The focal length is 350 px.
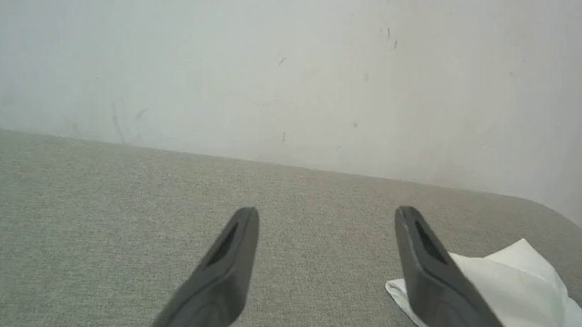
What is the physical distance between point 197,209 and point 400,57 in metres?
0.43

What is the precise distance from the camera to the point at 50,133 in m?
0.58

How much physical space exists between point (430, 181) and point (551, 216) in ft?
0.77

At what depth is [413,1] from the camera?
55.3 centimetres

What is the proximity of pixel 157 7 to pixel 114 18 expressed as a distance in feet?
0.20

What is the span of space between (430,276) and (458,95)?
65.9 centimetres

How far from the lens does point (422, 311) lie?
7.7 cm

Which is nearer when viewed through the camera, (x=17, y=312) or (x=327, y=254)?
(x=17, y=312)

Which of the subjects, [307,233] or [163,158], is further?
[163,158]

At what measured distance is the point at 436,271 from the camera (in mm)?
74

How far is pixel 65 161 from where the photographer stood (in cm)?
39.2

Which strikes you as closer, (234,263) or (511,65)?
(234,263)

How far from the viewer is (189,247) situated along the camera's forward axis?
0.967 feet

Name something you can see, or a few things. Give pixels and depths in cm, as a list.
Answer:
- pale wall (313,27): 55.4 cm

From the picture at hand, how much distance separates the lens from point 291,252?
311 mm

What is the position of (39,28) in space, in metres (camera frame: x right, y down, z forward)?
(-0.339, -0.184, 0.514)

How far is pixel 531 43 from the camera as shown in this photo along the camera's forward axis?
0.61 meters

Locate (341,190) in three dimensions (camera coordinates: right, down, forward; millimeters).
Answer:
(64, 35, 448)
